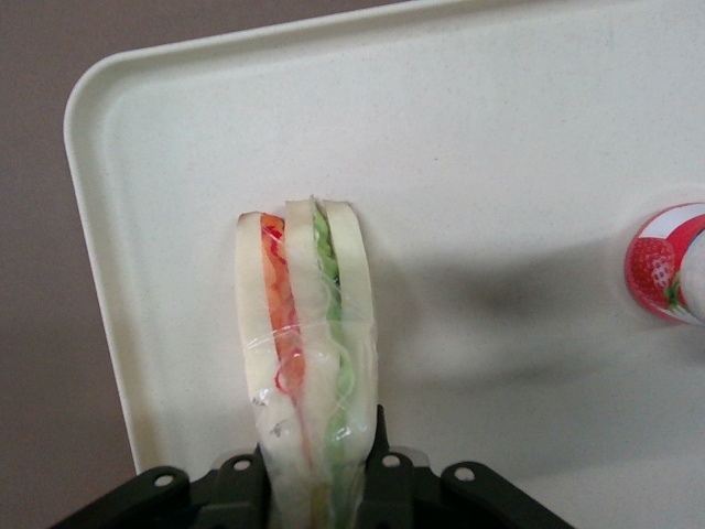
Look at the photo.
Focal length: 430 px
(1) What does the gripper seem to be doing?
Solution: Picking up or placing a sandwich
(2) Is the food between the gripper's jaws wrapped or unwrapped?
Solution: It is wrapped in clear plastic.
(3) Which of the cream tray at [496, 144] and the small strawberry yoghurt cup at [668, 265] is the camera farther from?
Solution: the cream tray
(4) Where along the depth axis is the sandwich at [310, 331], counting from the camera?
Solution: 14.9 centimeters
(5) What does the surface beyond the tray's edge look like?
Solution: It is a plain brownish surface.
